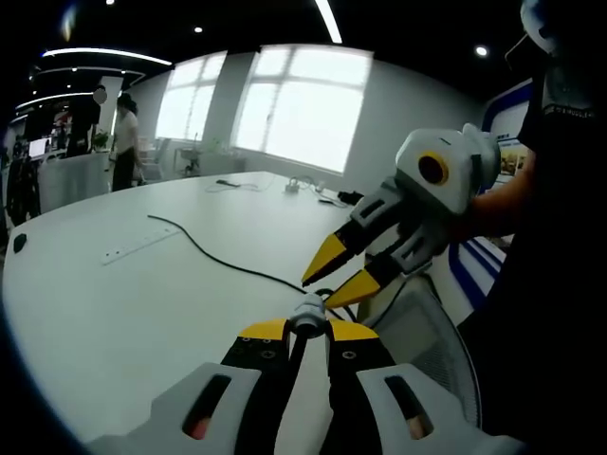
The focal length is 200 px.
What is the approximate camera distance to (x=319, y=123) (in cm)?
239.7

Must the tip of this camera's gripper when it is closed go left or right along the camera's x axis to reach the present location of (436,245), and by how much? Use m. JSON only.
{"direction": "right", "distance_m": 0.107}

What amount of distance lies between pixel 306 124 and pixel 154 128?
3.75 m

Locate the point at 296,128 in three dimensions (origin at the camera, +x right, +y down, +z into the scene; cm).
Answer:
(-13.7, -139.0, 251.1)

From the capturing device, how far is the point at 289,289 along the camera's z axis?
470 millimetres

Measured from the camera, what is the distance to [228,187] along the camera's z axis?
1.21 m

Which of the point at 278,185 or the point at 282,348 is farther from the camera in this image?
the point at 278,185

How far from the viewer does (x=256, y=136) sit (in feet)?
8.97

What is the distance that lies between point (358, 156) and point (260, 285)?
2.26 meters

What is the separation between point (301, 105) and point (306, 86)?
0.31m

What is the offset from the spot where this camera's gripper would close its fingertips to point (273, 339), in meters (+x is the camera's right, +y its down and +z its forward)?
(-0.019, -0.006, -0.031)

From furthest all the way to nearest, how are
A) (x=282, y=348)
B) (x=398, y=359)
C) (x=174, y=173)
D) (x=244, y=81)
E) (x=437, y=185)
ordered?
1. (x=174, y=173)
2. (x=244, y=81)
3. (x=398, y=359)
4. (x=437, y=185)
5. (x=282, y=348)

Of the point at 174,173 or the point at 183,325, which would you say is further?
the point at 174,173

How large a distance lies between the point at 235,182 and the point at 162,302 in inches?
47.22

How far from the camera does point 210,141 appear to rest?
9.703 feet

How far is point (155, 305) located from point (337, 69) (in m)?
3.02

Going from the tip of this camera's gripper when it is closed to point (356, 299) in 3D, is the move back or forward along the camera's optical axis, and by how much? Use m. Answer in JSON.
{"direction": "forward", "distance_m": 0.029}

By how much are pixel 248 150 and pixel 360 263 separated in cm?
270.5

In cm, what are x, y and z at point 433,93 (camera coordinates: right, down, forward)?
(161.4, -172.8, 171.7)

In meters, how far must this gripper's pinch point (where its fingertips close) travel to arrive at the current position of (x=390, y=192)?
0.14

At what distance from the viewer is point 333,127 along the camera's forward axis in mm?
2354

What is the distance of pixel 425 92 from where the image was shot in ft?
5.76

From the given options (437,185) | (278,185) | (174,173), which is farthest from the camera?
(174,173)

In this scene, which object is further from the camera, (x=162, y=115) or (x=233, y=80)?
(x=162, y=115)

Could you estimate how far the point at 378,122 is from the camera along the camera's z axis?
6.894 ft

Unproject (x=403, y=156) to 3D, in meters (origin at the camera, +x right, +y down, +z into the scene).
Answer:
(0.082, -0.062, 0.148)

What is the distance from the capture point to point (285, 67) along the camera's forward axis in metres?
2.28
